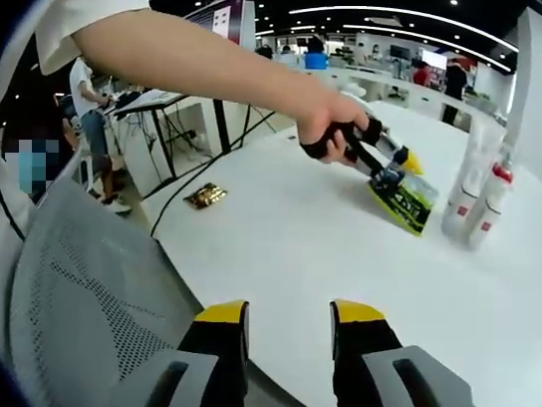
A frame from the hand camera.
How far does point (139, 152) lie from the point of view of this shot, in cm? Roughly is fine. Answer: I'd estimate 149 centimeters.
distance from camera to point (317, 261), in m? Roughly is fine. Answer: It's 0.24 meters away.
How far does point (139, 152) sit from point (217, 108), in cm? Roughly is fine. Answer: That's roughly 121 centimeters.
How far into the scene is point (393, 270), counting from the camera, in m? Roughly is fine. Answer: Maybe 0.22 meters.
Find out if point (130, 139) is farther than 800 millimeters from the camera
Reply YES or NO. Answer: YES
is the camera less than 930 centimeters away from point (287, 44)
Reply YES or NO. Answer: YES
